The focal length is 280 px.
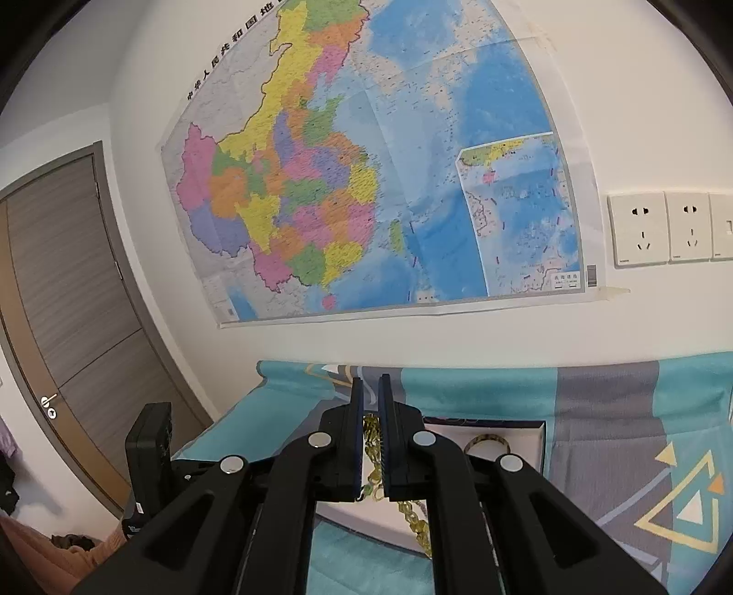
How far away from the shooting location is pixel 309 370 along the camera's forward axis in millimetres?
598

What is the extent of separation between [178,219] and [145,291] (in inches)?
30.75

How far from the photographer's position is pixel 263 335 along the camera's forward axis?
26.78 inches

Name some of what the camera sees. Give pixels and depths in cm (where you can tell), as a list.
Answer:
- brown door (54, 320)
- chain (373, 451)
- map (366, 174): 34.8 cm

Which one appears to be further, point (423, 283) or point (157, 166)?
point (157, 166)

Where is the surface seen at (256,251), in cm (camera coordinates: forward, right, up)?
(54.3, -23.5, 13.5)

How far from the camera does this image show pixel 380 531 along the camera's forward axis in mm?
253

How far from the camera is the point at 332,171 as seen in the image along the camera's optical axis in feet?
1.215

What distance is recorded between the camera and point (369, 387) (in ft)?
1.679

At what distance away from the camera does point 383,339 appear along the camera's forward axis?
18.79 inches

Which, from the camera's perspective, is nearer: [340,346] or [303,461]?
[303,461]

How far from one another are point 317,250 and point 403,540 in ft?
1.437

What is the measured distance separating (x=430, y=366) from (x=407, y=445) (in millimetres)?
388

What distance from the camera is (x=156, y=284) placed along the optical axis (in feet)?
3.446

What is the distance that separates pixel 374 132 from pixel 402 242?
0.518 ft

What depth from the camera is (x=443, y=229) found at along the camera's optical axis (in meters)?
0.337

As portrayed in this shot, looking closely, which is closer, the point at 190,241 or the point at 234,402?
the point at 190,241

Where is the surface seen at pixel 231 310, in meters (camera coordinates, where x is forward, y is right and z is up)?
(0.719, -0.384, 0.016)
